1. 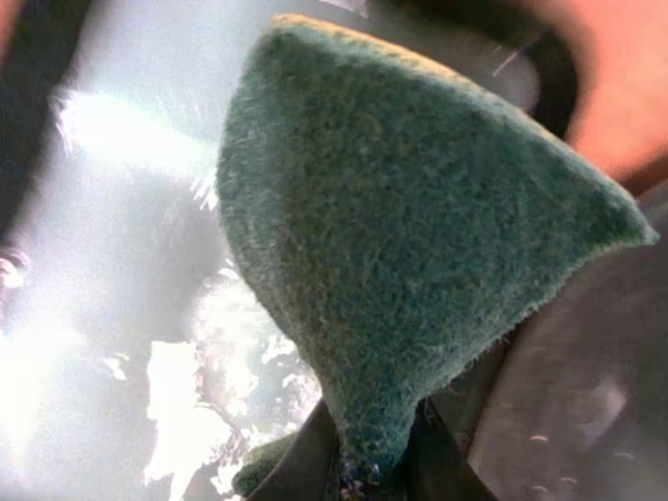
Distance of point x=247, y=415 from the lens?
19.3 cm.
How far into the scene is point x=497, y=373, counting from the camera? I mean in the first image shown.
20.0 cm.
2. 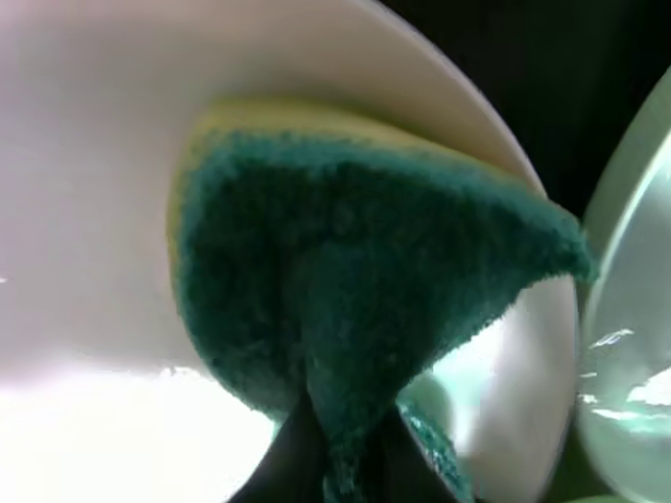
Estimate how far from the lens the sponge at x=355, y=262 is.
7.7 cm.
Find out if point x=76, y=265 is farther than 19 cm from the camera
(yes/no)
No.
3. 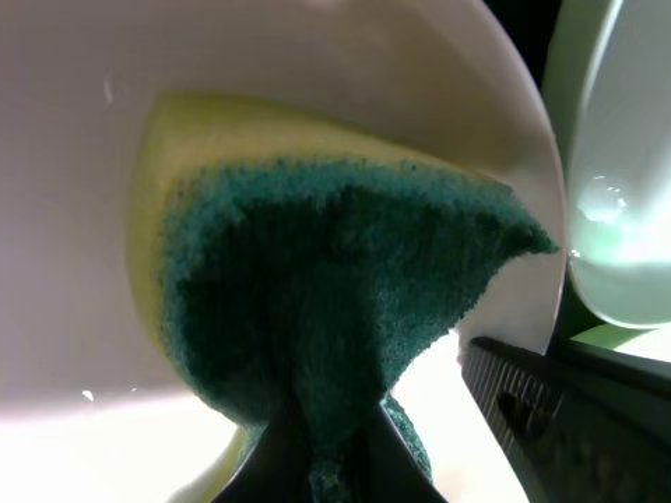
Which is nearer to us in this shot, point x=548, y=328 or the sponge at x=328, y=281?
The sponge at x=328, y=281.
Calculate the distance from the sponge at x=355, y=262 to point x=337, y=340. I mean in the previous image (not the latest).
1.3 cm.
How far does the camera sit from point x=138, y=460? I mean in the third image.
11.8 cm.
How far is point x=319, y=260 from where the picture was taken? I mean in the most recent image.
7.9 cm.
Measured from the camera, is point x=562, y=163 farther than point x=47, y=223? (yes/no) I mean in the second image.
Yes.
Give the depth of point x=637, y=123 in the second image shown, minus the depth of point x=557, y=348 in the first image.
-9.4 cm.
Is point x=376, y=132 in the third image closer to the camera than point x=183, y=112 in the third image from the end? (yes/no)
Yes.
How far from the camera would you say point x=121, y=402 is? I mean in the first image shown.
19.0 cm.
